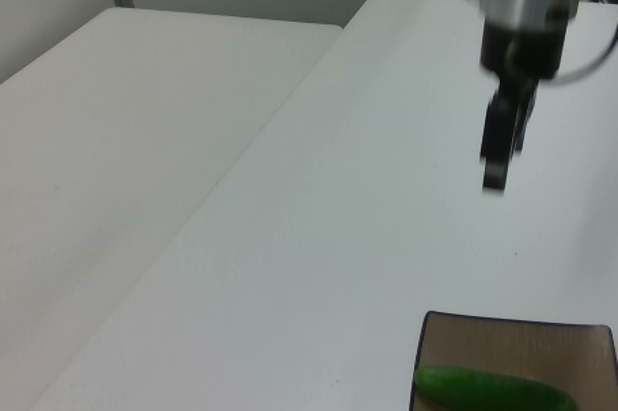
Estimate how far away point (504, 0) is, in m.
0.72
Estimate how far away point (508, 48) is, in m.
0.75
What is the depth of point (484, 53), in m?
0.78
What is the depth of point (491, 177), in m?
0.80
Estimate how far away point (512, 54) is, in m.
0.75
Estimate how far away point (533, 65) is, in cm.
75.2
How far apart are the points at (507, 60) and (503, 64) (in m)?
0.006
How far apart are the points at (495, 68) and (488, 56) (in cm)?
1.3
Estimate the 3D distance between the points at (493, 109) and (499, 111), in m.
0.006
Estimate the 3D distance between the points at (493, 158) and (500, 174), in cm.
2.9
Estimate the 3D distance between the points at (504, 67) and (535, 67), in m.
0.03
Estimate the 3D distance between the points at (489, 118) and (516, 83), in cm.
4.3
